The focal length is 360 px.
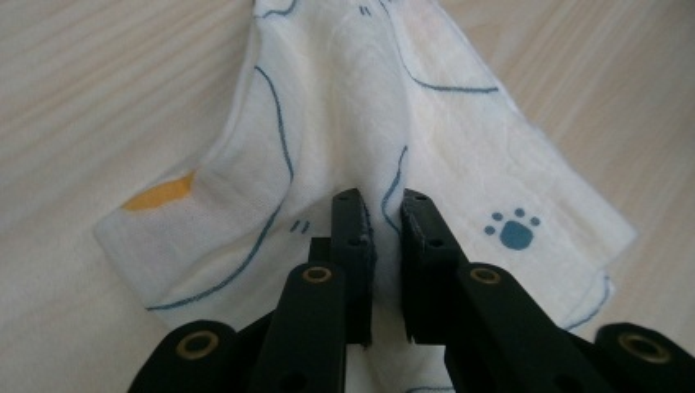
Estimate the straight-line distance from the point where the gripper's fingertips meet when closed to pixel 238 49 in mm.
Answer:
77

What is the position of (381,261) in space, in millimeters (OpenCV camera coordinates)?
(9, 16, 87)

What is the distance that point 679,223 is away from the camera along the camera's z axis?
143 millimetres

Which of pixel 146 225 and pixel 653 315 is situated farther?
pixel 653 315

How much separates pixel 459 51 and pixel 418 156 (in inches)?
1.64

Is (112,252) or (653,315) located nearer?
(112,252)

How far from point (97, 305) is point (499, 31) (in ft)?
0.57

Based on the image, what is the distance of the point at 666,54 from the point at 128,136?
0.23 m

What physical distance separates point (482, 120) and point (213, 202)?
0.254 ft

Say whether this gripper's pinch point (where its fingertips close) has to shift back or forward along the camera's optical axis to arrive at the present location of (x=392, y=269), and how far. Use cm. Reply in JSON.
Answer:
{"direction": "back", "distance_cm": 2.6}

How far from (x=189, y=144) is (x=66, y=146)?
3.5cm

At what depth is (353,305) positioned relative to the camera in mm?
75

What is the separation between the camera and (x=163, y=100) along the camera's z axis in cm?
11.6

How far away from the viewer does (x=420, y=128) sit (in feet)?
0.33

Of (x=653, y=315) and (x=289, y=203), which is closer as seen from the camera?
(x=289, y=203)

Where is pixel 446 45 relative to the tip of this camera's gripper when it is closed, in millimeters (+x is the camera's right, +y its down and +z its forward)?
(22, -55, 1)

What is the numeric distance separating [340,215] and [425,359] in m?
0.04

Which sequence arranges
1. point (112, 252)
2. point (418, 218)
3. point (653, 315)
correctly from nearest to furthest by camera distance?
point (418, 218)
point (112, 252)
point (653, 315)

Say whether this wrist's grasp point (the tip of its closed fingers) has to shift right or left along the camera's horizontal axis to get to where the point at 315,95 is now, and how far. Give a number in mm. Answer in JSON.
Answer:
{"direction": "left", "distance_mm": 19}

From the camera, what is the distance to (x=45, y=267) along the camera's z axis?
0.10m

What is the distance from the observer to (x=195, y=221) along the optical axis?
0.281ft

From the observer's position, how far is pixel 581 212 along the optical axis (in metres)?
0.10

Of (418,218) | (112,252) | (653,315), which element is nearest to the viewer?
(418,218)

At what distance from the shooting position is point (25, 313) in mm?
96

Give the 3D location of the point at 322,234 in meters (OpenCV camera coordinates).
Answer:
(-0.006, 0.010, 0.090)

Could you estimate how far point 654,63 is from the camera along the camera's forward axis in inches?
6.35

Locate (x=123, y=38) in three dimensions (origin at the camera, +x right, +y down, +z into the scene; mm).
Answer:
(-75, -53, 118)
